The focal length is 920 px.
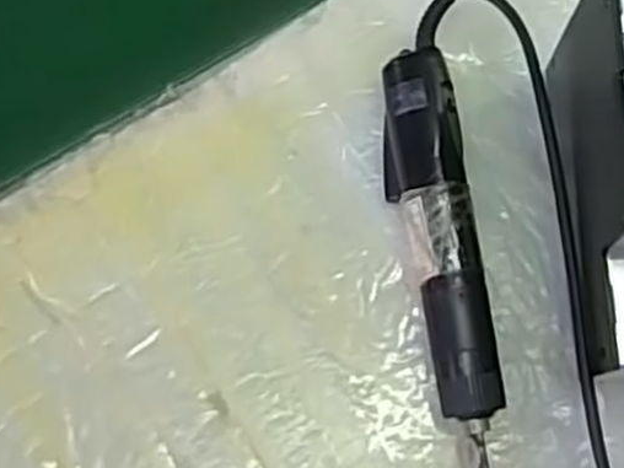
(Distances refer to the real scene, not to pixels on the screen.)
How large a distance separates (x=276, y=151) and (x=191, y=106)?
59 millimetres

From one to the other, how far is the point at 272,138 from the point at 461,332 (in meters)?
0.156

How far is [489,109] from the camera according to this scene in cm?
53.4

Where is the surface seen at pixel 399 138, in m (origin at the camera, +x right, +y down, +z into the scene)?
(0.050, -0.054, 0.504)

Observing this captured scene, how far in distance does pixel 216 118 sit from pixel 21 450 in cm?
20.0

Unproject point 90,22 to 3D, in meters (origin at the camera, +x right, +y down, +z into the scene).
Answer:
(-0.136, -0.133, 0.574)

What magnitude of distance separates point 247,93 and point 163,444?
19.6 centimetres

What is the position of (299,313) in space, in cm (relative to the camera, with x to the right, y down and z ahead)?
(-0.5, 4.1, 50.7)

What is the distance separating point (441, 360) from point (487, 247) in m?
0.074

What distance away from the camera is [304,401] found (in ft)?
1.634

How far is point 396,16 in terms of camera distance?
54.5cm

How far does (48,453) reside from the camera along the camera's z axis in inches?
19.71

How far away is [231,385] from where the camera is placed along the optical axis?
1.645 feet

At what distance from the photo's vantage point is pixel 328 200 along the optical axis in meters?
0.524

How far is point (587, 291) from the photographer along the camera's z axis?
17.85 inches

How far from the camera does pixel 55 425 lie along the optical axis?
0.504 m

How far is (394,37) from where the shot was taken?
54.0 centimetres

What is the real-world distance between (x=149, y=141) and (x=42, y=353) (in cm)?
12.6
